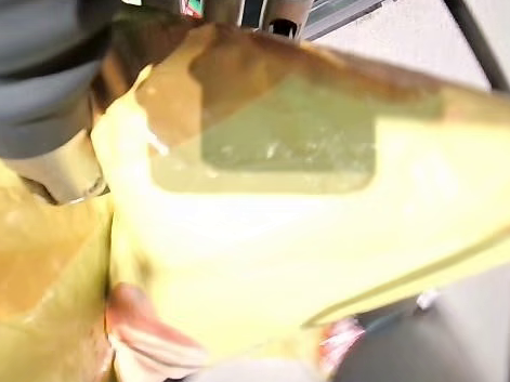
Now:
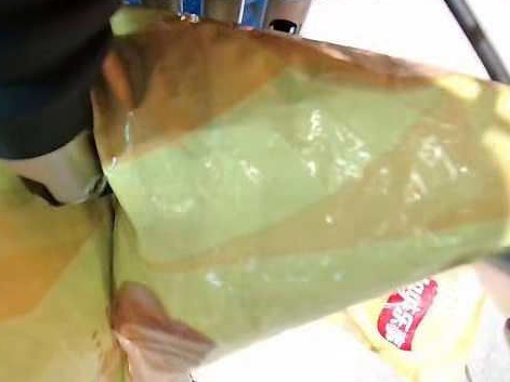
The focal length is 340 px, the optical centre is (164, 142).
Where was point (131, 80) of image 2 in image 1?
moved
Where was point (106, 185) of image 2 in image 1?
on the gripper
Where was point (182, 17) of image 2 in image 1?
on the gripper
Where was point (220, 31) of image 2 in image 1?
on the gripper
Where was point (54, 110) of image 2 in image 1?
on the gripper
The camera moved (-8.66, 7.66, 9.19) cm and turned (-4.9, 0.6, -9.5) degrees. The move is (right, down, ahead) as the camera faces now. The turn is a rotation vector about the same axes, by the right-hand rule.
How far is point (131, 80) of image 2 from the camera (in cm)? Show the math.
In image 1: it moved, so can't triangulate
Estimated depth ≈ 9.1 cm
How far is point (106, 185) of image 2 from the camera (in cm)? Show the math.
In image 1: it moves with the camera, so can't triangulate
Estimated depth ≈ 10.7 cm
